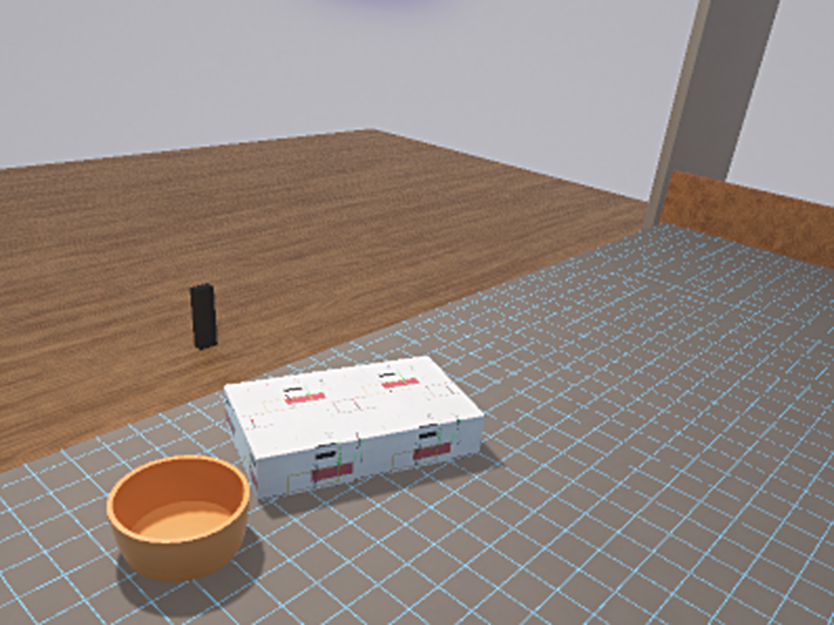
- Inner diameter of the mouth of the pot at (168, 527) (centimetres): 9.9
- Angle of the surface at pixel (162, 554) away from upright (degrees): 4
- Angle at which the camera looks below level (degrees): 24
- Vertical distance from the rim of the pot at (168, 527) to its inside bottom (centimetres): 4.2
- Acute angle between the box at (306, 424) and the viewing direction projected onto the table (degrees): 63
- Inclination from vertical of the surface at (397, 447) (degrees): 0
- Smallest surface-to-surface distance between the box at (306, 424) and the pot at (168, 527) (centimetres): 1.9
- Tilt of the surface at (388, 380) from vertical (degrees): 90
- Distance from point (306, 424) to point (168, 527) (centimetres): 14.9
